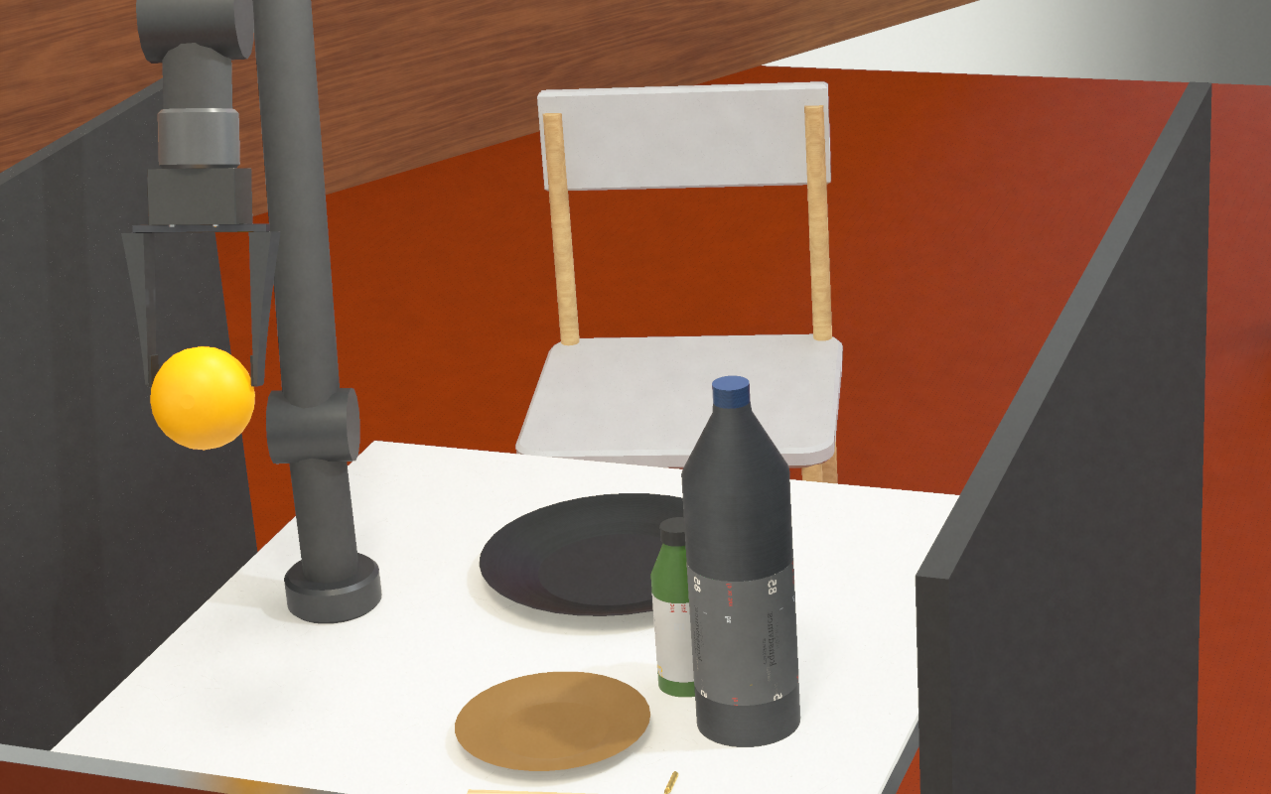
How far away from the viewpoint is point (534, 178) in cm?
619.6

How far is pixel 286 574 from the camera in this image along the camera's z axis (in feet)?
8.171

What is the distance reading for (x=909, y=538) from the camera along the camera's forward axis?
2551 millimetres

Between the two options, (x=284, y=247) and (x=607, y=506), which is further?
(x=607, y=506)

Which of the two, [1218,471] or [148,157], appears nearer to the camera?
[148,157]

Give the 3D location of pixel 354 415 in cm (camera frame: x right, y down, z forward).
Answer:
(-25.7, 1.7, 243.6)

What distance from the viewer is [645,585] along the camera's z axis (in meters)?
2.487

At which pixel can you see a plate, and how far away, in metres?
(581, 554), 2.555 metres

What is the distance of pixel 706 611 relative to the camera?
2.177 meters

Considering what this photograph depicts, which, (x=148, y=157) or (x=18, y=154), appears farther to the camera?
(x=18, y=154)

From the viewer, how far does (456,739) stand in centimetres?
225.6

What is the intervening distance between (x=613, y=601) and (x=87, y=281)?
0.609 metres

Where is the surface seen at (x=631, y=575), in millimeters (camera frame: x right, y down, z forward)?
(-4, 168, 2508)

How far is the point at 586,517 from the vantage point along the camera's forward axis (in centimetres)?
260.8

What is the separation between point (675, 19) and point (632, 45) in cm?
14.8

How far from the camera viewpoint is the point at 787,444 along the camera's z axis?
362.2 centimetres

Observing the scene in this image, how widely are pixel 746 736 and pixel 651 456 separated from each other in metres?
1.436

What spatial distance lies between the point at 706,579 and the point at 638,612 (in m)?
0.246
